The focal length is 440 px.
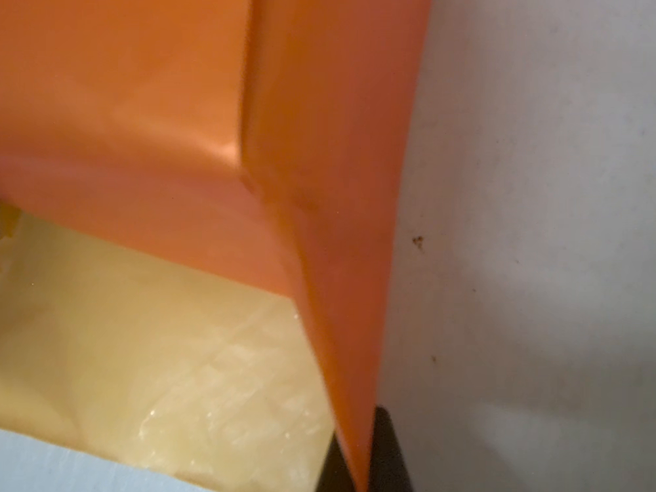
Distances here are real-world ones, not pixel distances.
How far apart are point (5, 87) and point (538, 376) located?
0.111 meters

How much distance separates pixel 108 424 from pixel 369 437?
8.8cm

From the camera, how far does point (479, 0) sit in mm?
110

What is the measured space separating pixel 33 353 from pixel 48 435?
0.073ft

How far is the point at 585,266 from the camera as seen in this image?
10.1cm

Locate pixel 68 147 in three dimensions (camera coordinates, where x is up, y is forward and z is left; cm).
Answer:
(1.1, 5.4, 3.0)

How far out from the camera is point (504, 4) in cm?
10.8

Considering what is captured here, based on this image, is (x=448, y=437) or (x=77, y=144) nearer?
(x=77, y=144)

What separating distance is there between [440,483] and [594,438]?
3.6 cm

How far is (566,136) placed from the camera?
103mm

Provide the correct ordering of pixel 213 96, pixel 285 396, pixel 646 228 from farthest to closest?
pixel 285 396 → pixel 646 228 → pixel 213 96

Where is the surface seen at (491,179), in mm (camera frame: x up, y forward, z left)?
(16, 108, -42)

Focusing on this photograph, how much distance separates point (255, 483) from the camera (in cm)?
12.5

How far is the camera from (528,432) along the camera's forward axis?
10.4 cm

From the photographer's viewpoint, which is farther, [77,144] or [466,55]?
[466,55]

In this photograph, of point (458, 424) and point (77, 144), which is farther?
point (458, 424)

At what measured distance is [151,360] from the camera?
0.434 ft

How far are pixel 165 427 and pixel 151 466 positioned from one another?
0.036ft

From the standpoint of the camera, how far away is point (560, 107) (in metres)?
0.103

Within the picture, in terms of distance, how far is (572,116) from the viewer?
102 mm

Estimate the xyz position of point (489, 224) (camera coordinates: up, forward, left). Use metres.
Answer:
(0.005, 0.108, -0.041)

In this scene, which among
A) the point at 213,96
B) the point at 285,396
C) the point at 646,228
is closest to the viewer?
the point at 213,96
